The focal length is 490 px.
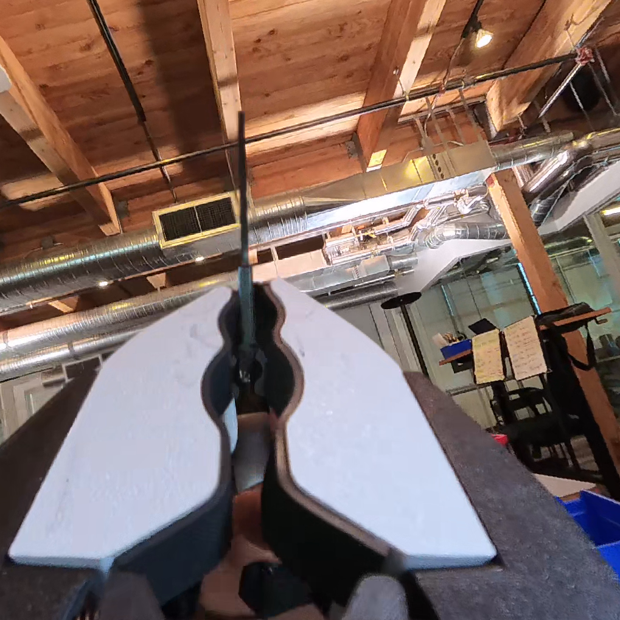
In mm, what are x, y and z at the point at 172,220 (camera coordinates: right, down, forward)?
(-1136, -704, 3803)

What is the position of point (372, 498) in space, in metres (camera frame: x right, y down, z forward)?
(0.008, 0.027, 0.071)

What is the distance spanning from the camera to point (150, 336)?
10.1 cm

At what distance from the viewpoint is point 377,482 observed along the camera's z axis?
7.4cm

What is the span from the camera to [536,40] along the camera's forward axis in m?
4.044

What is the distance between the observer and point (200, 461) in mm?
74

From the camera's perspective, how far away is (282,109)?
405.4 centimetres

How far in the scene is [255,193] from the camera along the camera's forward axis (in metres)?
4.694

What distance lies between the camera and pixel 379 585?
0.197 feet

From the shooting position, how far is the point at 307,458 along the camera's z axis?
3.01 inches

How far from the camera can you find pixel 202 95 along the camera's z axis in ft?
11.727

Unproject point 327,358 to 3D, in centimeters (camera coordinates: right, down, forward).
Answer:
(0.2, 1.0, 9.9)
